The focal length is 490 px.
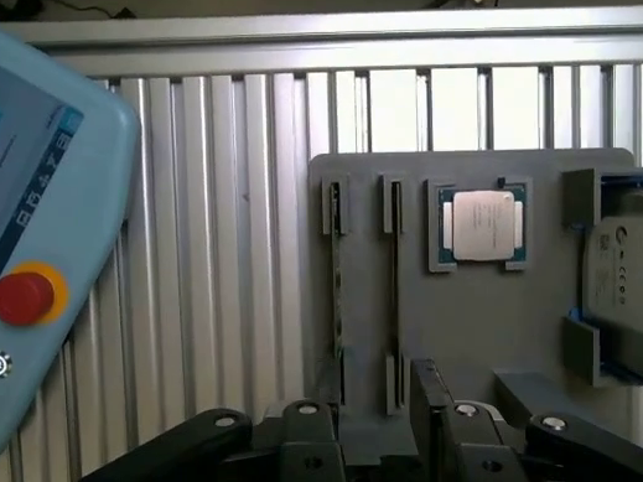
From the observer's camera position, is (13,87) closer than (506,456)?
No

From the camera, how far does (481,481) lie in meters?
0.08

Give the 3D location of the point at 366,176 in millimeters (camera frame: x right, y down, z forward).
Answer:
(28, -41, 308)

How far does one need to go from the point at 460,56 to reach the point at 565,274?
15.6cm

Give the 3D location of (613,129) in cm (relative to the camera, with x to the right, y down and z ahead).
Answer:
(19.1, -7.3, 30.9)

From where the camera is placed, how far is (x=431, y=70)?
12.20 inches

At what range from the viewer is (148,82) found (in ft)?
1.04

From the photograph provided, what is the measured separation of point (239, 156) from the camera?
0.32 metres

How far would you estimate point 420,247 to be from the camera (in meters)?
0.31

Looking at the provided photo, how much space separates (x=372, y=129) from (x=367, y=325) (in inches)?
4.96

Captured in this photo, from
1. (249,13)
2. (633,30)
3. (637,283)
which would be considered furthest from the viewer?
(249,13)

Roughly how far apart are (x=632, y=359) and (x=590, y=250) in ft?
0.22

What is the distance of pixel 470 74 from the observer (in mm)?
309

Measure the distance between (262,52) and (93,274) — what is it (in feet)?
0.56

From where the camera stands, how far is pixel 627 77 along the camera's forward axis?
0.31 m

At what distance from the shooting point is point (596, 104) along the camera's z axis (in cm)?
30.9

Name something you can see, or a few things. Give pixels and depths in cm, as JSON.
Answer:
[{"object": "pale blue teach pendant", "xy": [0, 275], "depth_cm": 29.1}]

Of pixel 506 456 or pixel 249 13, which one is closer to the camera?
pixel 506 456
